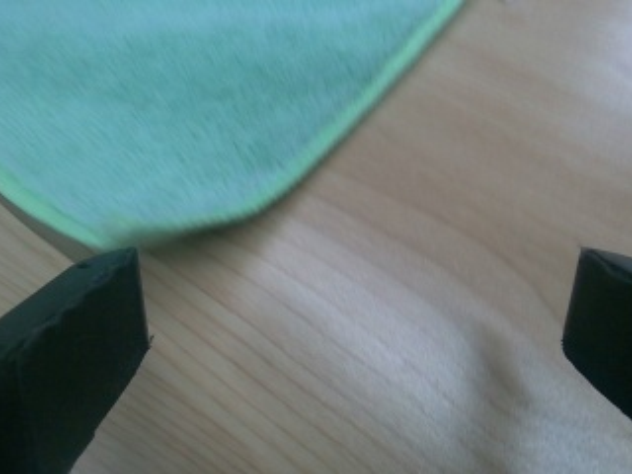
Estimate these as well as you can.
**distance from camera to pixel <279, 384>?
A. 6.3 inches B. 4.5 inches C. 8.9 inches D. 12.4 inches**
B

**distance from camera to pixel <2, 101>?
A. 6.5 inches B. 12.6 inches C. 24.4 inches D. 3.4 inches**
A

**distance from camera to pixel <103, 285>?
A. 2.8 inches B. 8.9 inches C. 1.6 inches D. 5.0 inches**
A

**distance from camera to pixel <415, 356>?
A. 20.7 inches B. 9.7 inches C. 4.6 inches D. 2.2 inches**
C

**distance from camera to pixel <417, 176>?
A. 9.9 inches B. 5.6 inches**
B

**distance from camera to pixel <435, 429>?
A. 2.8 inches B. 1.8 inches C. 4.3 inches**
C

